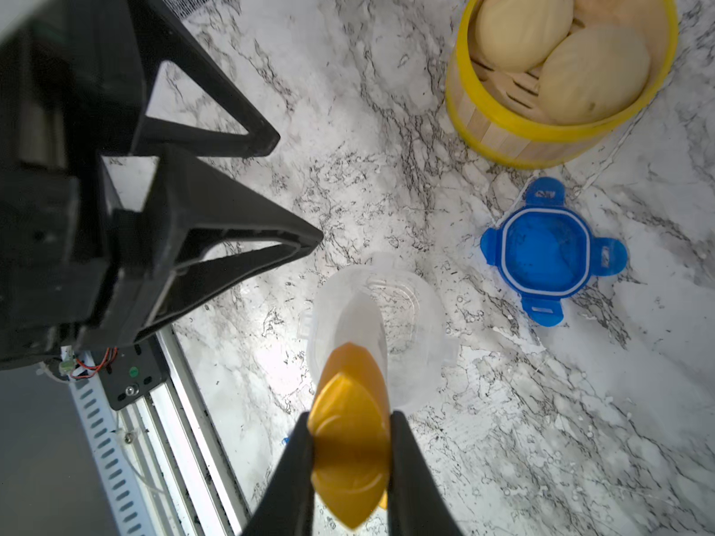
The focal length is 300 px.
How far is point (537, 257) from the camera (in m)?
0.288
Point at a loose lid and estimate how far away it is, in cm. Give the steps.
Location: (547, 249)
Edges: (513, 289), (583, 219)
Apparent size = sqrt((583 - 513)**2 + (289 - 219)**2) = 99 px
Real size ~ 8.9 cm
Distance from the camera = focal length * real size / apparent size = 300 * 8.9 / 99 = 27.0 cm
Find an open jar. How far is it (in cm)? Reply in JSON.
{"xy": [421, 316], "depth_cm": 29.7}
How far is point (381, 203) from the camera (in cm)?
31.7
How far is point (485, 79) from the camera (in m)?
0.281
